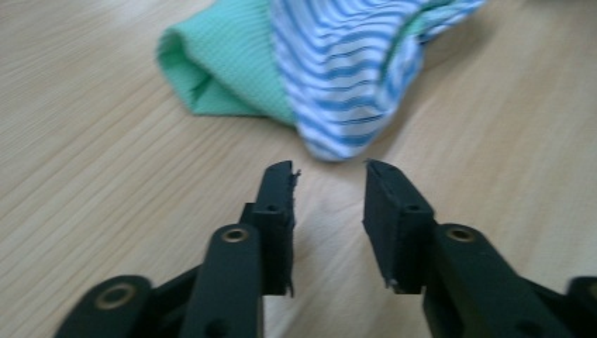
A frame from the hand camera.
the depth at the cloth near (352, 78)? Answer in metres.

0.158 m

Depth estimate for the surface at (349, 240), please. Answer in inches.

5.0 in

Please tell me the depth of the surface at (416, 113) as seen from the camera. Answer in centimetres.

15.6 cm

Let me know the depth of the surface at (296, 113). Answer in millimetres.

149 mm

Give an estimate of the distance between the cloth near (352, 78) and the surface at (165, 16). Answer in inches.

5.7 in

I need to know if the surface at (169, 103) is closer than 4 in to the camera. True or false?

false

